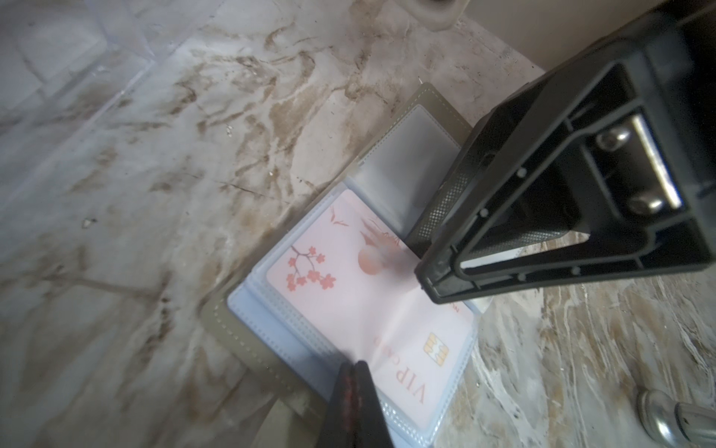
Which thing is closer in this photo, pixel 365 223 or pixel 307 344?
pixel 307 344

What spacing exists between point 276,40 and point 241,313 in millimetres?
145

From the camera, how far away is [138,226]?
3.68 inches

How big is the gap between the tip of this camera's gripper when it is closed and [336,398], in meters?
0.021

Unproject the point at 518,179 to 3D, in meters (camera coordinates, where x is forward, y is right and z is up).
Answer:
(0.078, 0.051, 0.015)

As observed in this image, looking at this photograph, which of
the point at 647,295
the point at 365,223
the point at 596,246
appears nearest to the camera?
the point at 596,246

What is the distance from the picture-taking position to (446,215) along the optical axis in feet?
0.393

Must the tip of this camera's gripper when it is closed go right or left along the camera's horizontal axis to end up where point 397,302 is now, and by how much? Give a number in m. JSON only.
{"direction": "right", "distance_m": 0.019}

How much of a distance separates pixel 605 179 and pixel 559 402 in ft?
0.416

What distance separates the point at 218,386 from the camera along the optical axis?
0.284 feet

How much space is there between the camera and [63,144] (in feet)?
0.306

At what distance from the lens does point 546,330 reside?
0.500 feet

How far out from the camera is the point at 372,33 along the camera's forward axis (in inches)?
7.29

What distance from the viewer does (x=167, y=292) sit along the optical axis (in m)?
0.090

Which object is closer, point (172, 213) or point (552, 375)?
point (172, 213)

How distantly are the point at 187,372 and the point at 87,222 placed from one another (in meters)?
0.061

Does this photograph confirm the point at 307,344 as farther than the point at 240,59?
No

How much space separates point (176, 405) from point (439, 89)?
0.748 feet

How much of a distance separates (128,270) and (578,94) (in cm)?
14.9

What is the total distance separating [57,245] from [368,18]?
8.54 inches

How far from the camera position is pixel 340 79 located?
15.7cm

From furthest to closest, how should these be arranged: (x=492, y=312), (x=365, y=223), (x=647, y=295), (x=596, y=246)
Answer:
(x=647, y=295) → (x=492, y=312) → (x=365, y=223) → (x=596, y=246)

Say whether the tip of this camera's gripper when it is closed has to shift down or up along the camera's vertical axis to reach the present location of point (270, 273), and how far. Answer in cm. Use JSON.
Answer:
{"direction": "up", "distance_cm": 3.6}

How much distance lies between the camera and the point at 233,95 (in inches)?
4.97

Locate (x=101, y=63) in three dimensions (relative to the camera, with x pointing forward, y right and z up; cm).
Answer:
(10.8, -10.8, 6.8)

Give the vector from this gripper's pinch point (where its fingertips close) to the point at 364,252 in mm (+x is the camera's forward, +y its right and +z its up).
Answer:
(18, 4, 42)

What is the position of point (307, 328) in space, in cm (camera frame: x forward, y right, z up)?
(9.6, -1.8, -3.4)
